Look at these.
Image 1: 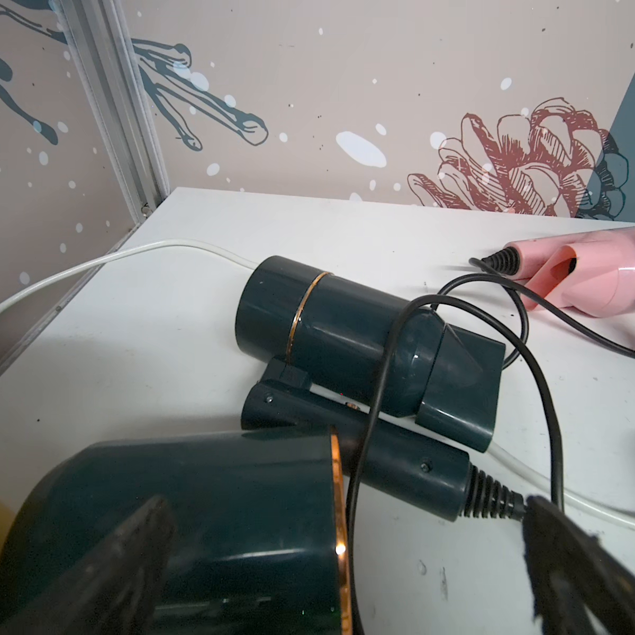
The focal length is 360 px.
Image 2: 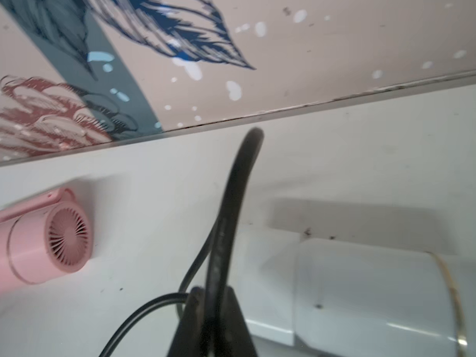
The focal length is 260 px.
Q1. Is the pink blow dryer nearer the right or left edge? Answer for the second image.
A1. left

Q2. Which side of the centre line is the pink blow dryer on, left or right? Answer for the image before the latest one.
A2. right

